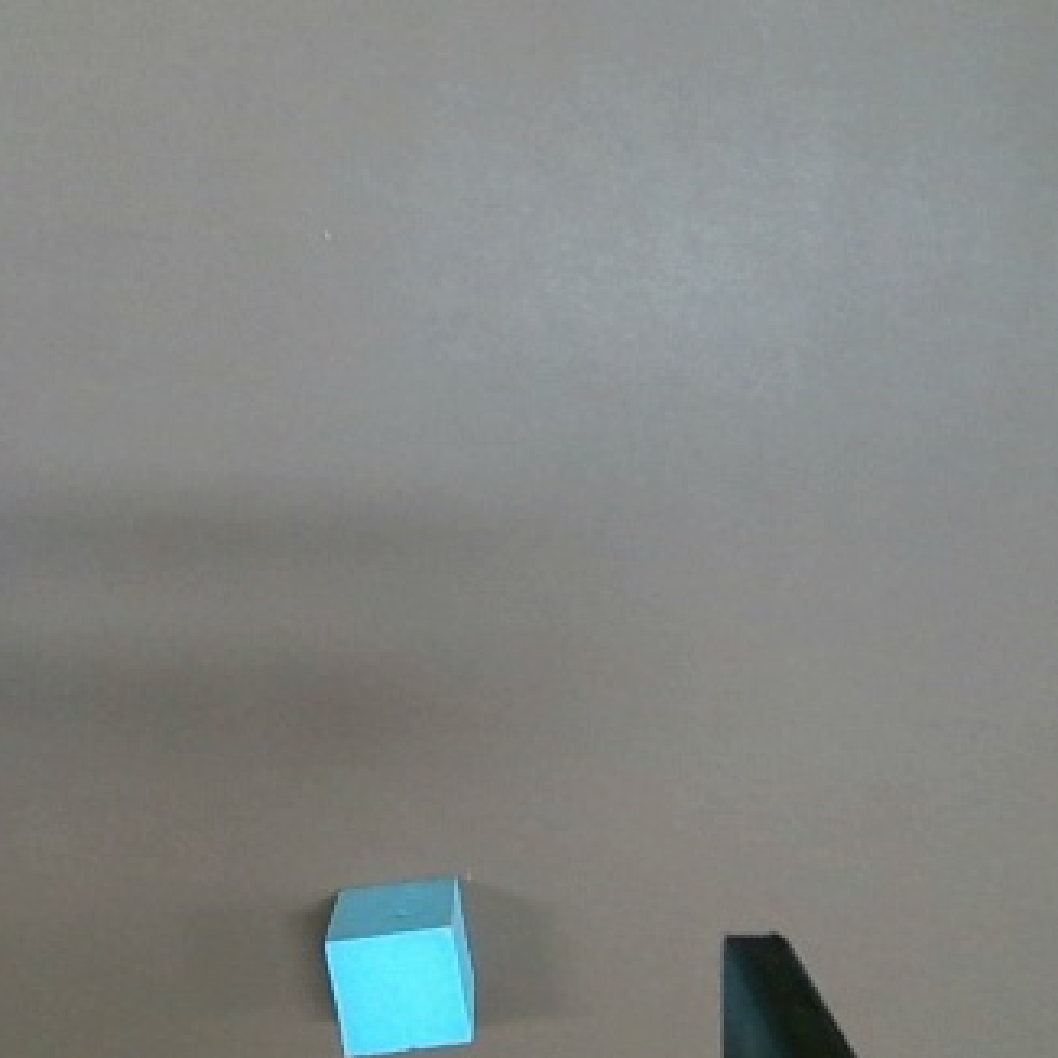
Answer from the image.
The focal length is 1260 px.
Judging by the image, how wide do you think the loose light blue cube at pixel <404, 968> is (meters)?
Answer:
Just about 0.066 meters.
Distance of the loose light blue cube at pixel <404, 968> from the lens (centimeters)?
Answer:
58.2 centimeters.
